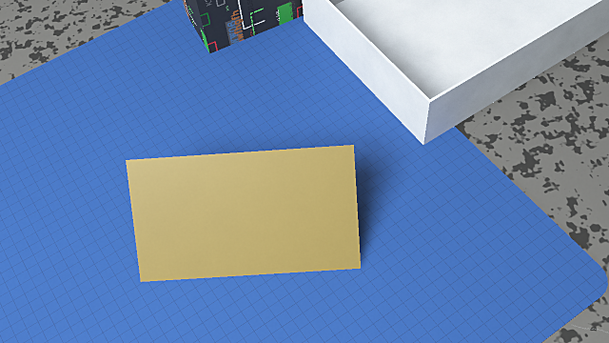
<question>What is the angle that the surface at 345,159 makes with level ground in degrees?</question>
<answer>44 degrees</answer>
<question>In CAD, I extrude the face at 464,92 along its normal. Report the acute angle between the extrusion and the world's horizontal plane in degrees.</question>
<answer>0 degrees</answer>
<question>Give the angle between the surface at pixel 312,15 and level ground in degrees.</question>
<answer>90 degrees</answer>
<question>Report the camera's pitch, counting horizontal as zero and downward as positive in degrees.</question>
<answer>57 degrees</answer>
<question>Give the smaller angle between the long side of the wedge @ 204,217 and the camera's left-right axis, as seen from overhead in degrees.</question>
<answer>2 degrees</answer>
